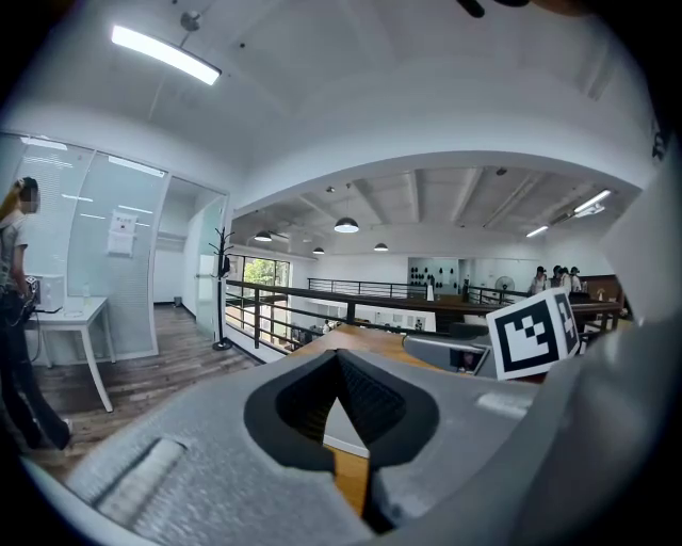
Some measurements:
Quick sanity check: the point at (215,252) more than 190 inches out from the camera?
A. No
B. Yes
A
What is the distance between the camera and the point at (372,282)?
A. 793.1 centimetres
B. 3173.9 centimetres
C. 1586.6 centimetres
A
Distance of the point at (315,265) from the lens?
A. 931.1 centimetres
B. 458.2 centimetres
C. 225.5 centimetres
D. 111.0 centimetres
A
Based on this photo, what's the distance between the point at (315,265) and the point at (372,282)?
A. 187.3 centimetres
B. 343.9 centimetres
B
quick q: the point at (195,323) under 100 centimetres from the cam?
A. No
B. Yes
A
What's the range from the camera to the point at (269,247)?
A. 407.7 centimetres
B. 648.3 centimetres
B
